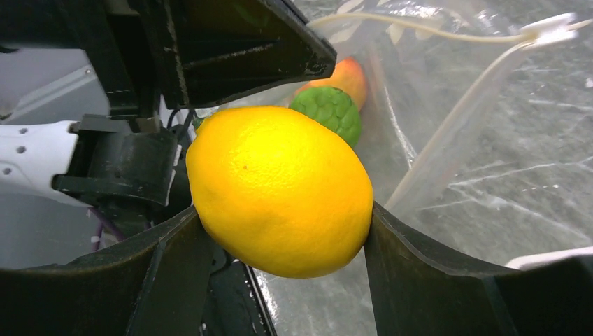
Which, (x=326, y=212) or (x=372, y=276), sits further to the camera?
(x=372, y=276)

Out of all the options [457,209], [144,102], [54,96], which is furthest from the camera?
[54,96]

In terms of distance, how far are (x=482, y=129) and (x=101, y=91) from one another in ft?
1.742

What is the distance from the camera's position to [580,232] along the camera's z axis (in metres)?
0.289

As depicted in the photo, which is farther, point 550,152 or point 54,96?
point 54,96

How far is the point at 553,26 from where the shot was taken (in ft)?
0.365

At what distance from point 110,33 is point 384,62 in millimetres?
351

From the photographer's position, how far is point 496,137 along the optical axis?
33.5 cm

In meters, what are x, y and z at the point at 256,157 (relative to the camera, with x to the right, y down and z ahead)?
(-0.015, -0.003, 0.103)

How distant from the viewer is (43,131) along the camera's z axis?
23.9cm

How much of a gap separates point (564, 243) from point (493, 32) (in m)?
0.264

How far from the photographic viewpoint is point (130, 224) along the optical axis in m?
0.265

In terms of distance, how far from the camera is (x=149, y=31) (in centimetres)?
10.7

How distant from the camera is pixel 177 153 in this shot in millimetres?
298

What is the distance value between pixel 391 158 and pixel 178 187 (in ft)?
0.771

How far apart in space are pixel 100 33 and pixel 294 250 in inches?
3.70

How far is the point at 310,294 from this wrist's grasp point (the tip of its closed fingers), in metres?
0.195

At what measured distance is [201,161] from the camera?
109mm

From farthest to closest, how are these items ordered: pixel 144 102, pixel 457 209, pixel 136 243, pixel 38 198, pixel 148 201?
1. pixel 38 198
2. pixel 457 209
3. pixel 148 201
4. pixel 144 102
5. pixel 136 243

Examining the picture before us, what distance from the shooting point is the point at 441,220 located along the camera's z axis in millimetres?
314

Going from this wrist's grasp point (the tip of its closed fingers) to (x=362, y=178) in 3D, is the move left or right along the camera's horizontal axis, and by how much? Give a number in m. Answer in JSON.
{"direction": "right", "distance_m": 0.030}

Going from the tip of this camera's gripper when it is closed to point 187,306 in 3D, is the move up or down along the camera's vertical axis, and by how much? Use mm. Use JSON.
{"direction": "down", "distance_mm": 30}

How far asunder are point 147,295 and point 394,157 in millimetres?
309

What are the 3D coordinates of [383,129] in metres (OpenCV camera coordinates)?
(0.097, -0.044, 0.362)

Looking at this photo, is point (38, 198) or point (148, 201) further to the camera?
point (38, 198)

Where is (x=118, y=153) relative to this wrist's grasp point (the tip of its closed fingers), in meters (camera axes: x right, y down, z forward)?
(-0.140, -0.029, 0.089)

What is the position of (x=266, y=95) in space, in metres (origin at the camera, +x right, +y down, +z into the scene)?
(-0.046, -0.092, 0.393)
